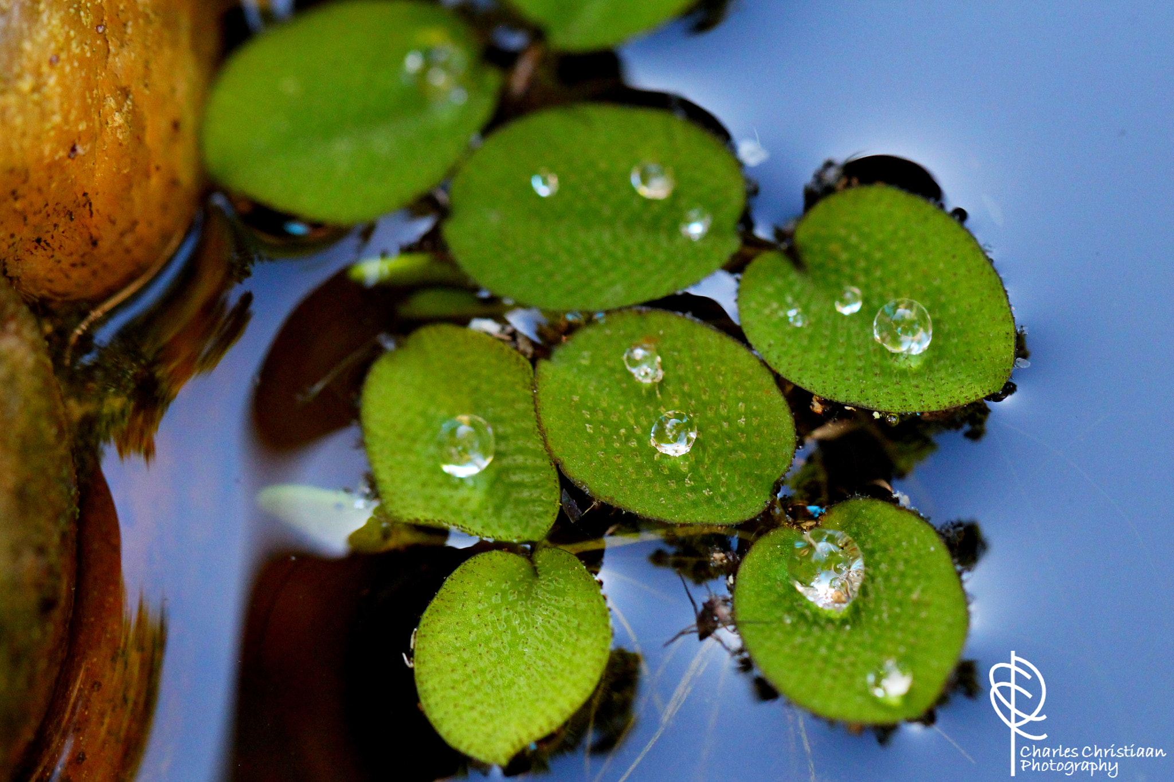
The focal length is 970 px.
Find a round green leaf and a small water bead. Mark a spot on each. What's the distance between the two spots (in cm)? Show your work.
Round green leaf: at (594, 208), depth ≈ 4.2 cm
Small water bead: at (826, 569), depth ≈ 4.0 cm
Offset in the image plane ≈ 1.8 cm
Depth offset = 4.2 - 4.0 = 0.2 cm
Distance = sqrt(offset in the image plane^2 + depth offset^2) = sqrt(1.8^2 + 0.2^2) = 1.8 cm
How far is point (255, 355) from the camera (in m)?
0.046
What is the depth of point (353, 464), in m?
0.045
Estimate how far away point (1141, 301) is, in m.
0.043
